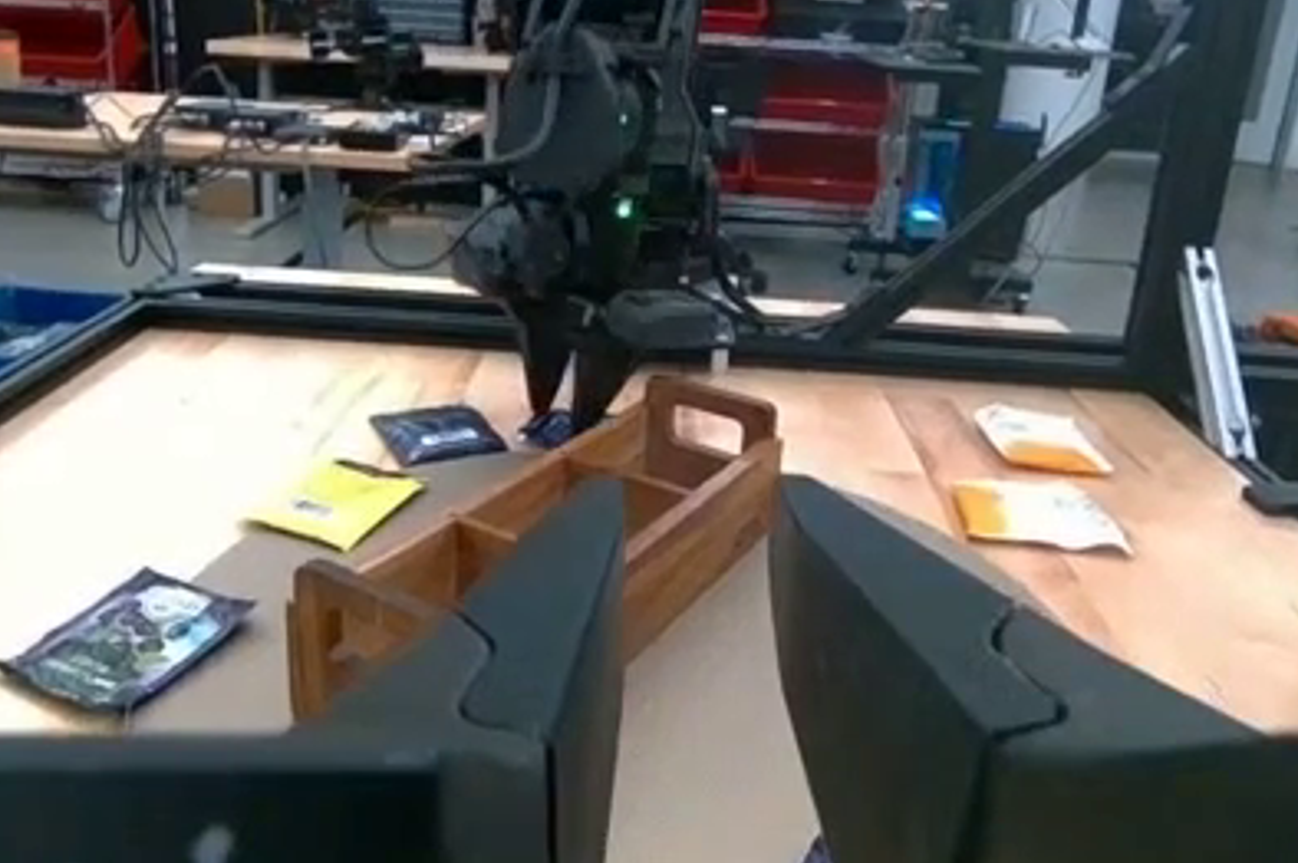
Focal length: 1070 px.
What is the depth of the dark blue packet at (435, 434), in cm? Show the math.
Real span ≈ 5.9 cm
Edges: (386, 442), (487, 426)
Span in pixels = √((487 − 386)² + (442 − 426)²) = 102 px
Depth = focal length × real span / span in pixels = 1070 × 5.9 / 102 = 61.9 cm
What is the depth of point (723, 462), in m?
0.530
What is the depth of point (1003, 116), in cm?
415.9
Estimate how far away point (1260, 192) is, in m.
4.290
